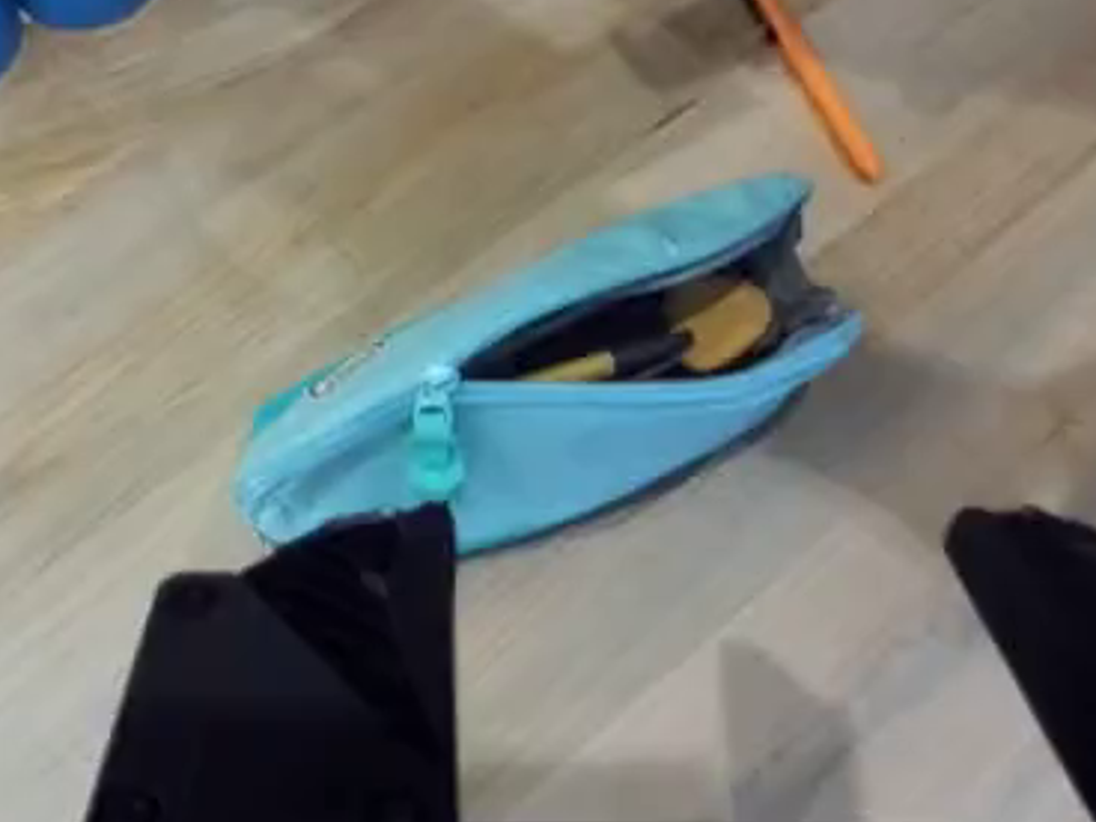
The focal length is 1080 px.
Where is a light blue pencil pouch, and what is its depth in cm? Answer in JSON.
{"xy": [397, 436], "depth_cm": 35.6}
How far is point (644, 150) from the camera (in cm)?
48.5
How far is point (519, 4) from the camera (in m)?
0.512
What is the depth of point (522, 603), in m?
0.417
